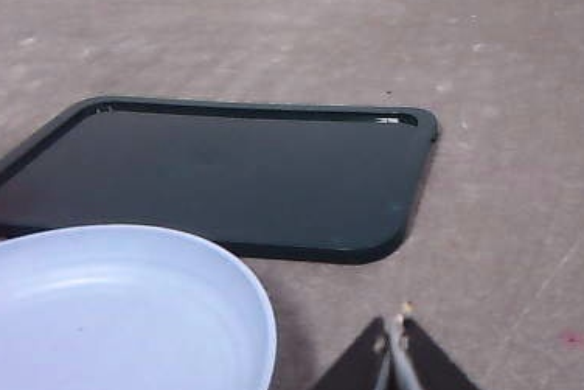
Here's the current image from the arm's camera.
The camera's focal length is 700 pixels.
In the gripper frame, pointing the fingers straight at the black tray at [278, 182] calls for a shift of 6.7 cm left and 6.7 cm down.
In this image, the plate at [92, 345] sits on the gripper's left.
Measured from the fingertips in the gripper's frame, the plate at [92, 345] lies 13.4 cm left, 10.1 cm down and 16.3 cm forward.
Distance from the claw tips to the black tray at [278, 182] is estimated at 29.8 cm.
